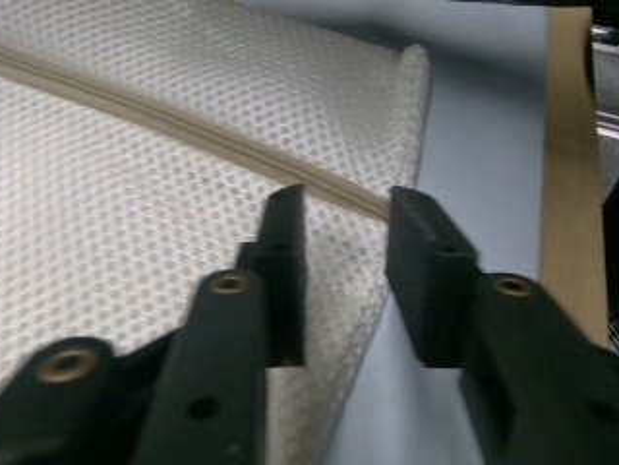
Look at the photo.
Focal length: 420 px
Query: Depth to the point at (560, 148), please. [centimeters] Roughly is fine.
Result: 18cm
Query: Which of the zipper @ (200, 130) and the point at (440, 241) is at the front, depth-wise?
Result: the point at (440, 241)
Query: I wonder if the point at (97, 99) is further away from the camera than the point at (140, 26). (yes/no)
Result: no
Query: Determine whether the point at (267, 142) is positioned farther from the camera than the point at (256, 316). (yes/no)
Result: yes
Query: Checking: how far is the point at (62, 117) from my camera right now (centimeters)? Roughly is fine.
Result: 14cm
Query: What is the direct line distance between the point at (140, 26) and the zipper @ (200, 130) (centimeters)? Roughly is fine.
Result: 7cm
